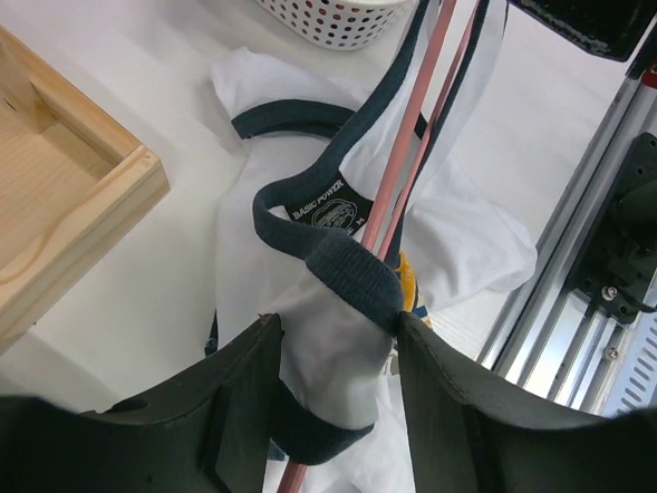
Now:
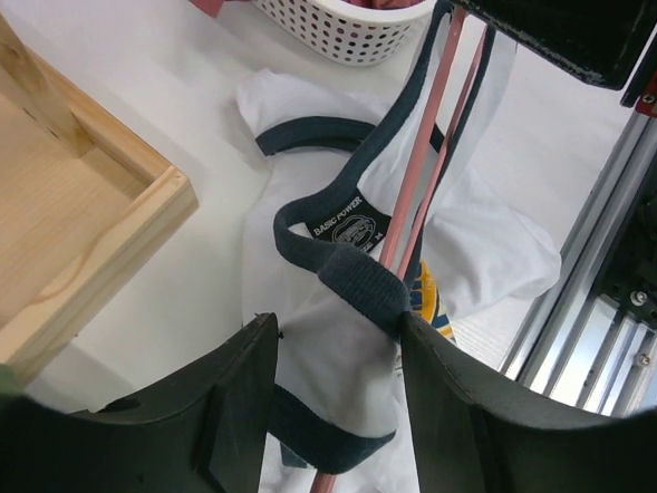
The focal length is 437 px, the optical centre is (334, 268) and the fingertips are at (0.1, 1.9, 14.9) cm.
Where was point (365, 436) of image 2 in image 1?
[344, 428]
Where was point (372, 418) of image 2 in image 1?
[351, 410]
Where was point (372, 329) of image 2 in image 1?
[358, 319]
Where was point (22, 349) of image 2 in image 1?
out of view
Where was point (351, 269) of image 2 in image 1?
[338, 256]
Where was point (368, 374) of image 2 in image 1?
[352, 366]
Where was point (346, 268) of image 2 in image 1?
[333, 255]
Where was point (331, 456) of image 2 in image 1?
[309, 447]
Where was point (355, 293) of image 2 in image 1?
[341, 282]
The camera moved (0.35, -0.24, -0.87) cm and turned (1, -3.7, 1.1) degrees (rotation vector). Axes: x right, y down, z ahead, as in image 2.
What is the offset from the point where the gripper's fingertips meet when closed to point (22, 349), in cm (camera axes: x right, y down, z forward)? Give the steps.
Same point in image 1: out of view, so can't triangulate
Depth by eye ≈ 26.3 cm
Right of the camera ≈ -19.0 cm
Down from the camera ≈ 5.0 cm
Offset = (right, down, depth) − fingertips = (-19.0, 5.0, 26.3) − (0.1, 1.9, 14.9) = (-19.1, 3.1, 11.4) cm
Would closing now pinch that exact spot? no
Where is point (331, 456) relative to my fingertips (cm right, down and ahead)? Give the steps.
Same point in image 1: (309, 447)
Lens distortion: small, but the point shifts too little to triangulate reliably
Depth by eye ≈ 15.1 cm
Right of the camera = (x − centre x) × depth / focal length = (331 − 334) × 15.1 / 437 = -0.1 cm
Down from the camera = (y − centre y) × depth / focal length = (456 − 268) × 15.1 / 437 = 6.5 cm
Offset = (right, down, depth) − fingertips = (-0.1, 6.5, 15.1) − (0.1, 1.9, 14.9) = (-0.2, 4.6, 0.2) cm
Would closing now pinch that exact spot? no
